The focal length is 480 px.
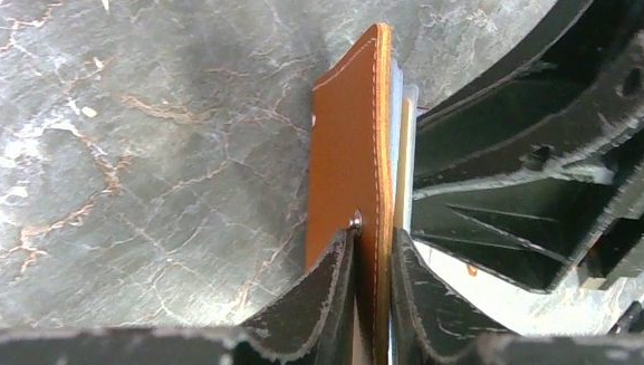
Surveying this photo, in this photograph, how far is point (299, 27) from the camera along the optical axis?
194mm

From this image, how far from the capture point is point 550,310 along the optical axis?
305 mm

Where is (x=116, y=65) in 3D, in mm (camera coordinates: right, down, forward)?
(-66, -38, 165)

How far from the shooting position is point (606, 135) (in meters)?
0.115

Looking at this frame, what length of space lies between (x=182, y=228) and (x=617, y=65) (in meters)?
0.150

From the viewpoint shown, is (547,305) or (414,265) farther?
(547,305)

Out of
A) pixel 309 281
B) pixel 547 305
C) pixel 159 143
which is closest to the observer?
pixel 309 281

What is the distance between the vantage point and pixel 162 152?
176 millimetres

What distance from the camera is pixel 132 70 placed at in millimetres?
168

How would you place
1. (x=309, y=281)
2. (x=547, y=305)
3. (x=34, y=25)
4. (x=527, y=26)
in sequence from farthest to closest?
1. (x=547, y=305)
2. (x=527, y=26)
3. (x=34, y=25)
4. (x=309, y=281)

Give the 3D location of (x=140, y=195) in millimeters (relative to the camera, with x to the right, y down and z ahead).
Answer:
(-62, 5, 174)

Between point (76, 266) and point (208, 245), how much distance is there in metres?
0.043

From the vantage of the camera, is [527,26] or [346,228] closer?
[346,228]

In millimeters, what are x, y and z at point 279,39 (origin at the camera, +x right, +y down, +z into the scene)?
(-16, -56, 191)

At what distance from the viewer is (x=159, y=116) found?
0.174 meters

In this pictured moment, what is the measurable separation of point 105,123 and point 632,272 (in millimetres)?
183

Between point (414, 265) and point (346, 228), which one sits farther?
point (346, 228)

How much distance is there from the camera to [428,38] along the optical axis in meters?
0.226

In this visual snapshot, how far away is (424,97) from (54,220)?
15.9 centimetres

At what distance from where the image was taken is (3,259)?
158 millimetres

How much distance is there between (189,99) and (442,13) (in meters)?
0.128

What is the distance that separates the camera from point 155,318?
18.2 centimetres
